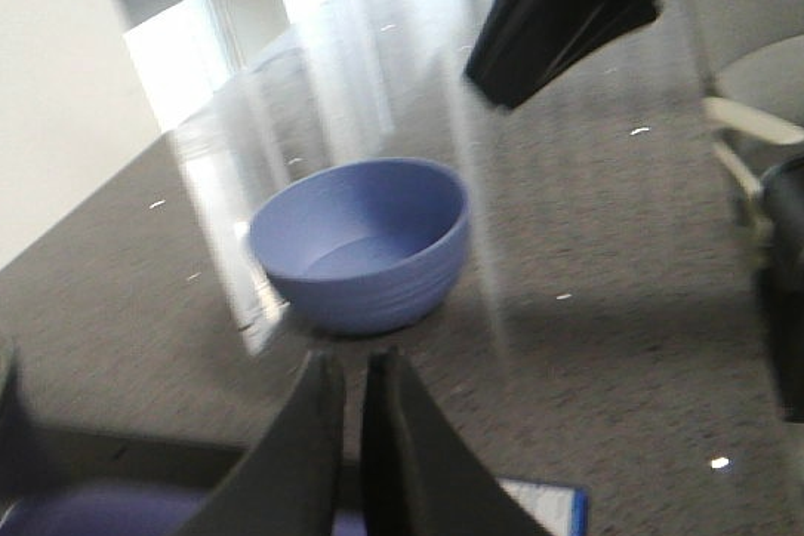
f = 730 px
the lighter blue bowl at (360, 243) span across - 124 mm
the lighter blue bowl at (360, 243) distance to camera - 514 mm
